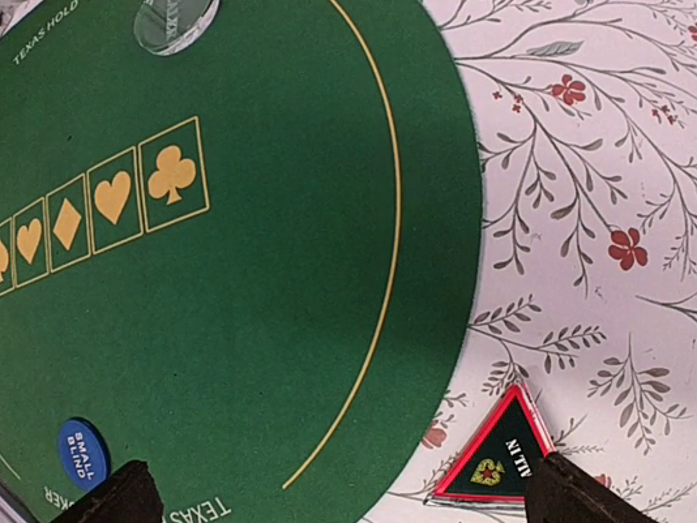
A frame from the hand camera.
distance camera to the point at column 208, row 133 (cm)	22
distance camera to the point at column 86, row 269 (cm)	24
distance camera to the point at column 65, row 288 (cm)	24
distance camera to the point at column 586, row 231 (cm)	17
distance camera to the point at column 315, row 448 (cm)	19
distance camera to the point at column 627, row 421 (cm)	16
